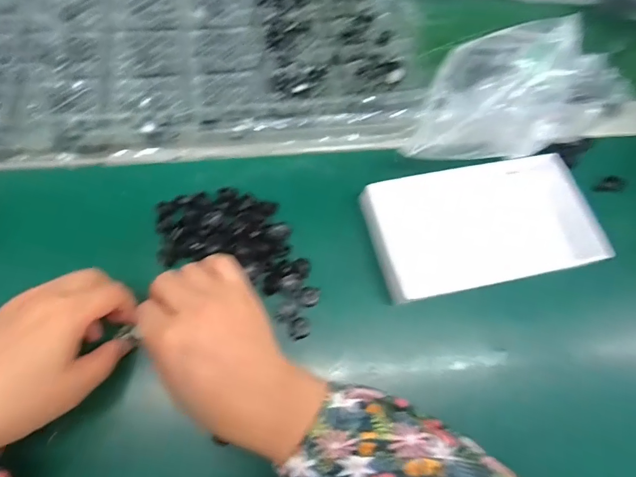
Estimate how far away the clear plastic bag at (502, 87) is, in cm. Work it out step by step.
Opposite edges: (400, 151), (622, 75)
Real size ~ 18.9 cm
Apparent size = sqrt((622 - 400)**2 + (151 - 75)**2) = 235 px
Focal length ~ 390 px
Depth = focal length * real size / apparent size = 390 * 18.9 / 235 = 31.4 cm
